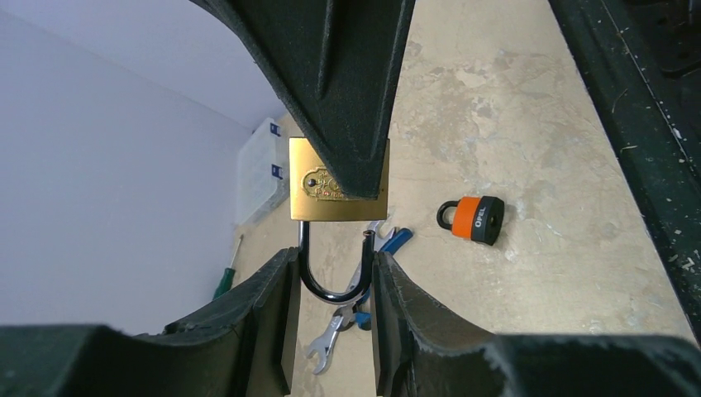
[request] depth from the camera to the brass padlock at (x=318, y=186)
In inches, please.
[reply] 4.9 inches
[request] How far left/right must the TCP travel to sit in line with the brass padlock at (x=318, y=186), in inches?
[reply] 0.2 inches to the left
